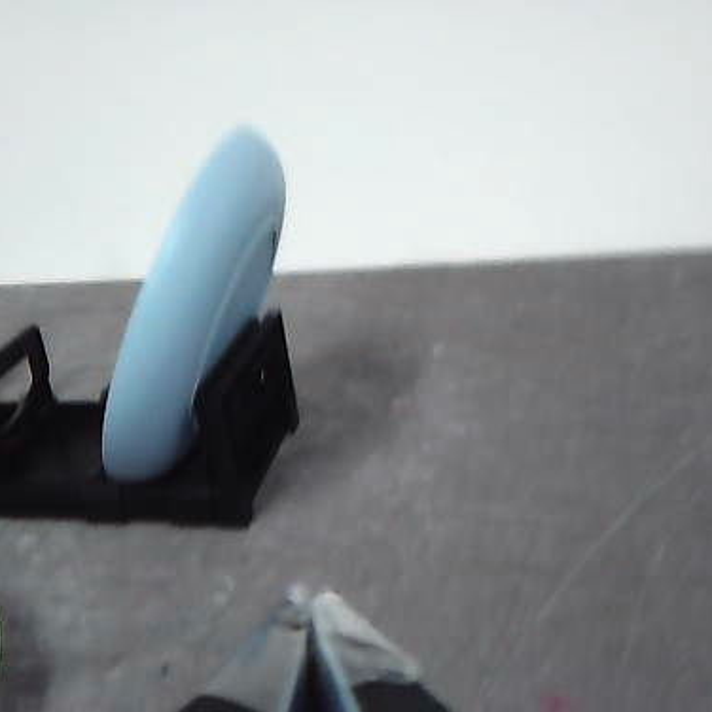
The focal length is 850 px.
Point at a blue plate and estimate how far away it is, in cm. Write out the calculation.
Location: (203, 292)
Edges: (117, 478), (270, 148)
Size in pixels = √((270 - 117)² + (478 - 148)²) = 364 px
Actual size ≈ 17.5 cm
Distance = focal length × actual size / size in pixels = 850 × 17.5 / 364 = 40.9 cm
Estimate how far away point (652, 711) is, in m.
0.31
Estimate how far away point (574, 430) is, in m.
0.49
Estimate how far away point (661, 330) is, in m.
0.59
